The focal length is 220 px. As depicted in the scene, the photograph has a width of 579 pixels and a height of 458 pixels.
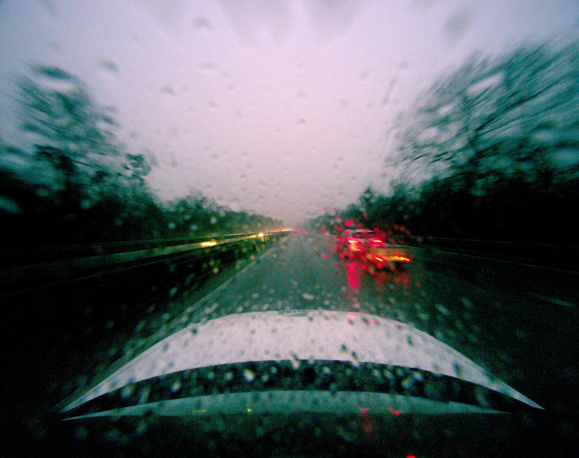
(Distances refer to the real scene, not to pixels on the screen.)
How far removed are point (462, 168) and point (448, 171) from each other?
2968mm

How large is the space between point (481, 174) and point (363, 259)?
2344 cm

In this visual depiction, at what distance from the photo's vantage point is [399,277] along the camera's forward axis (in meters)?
6.99

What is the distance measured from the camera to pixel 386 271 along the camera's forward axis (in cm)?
710

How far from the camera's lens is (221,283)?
631 cm

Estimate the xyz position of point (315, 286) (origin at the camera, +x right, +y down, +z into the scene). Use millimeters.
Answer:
(583, 1549, 5789)

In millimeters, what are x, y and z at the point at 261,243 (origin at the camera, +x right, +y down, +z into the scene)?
(-2738, 1291, 18237)

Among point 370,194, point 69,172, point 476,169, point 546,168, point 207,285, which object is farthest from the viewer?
point 370,194

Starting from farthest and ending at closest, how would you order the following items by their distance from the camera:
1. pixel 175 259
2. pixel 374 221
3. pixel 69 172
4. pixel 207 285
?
pixel 69 172, pixel 374 221, pixel 175 259, pixel 207 285

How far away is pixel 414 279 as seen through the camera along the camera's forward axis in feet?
22.8

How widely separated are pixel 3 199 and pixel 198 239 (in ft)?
97.4

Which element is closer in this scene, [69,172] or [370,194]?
[69,172]

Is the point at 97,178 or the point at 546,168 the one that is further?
the point at 97,178

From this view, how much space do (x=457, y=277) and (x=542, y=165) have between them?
21.5 meters

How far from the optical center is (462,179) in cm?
2539

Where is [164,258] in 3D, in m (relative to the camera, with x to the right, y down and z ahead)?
(-4.03, 0.96, 6.77)

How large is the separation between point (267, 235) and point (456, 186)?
2601 cm

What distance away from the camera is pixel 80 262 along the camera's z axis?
408 cm

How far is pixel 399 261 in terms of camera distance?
7077 mm

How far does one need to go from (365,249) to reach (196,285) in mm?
7291

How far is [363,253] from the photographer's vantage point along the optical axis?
1007 cm

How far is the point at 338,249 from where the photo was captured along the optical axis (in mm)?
13561

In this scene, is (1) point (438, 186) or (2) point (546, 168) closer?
(2) point (546, 168)
